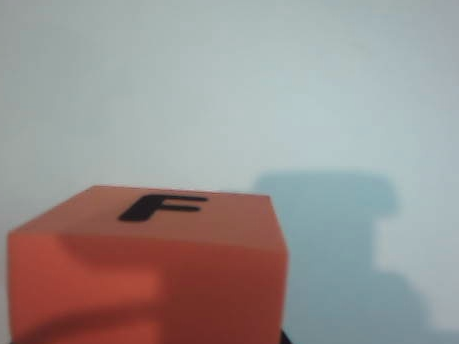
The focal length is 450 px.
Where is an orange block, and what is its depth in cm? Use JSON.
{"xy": [134, 275], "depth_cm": 7.6}
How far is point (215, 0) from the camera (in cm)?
35.5
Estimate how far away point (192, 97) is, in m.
0.332
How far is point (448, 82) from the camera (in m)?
0.304
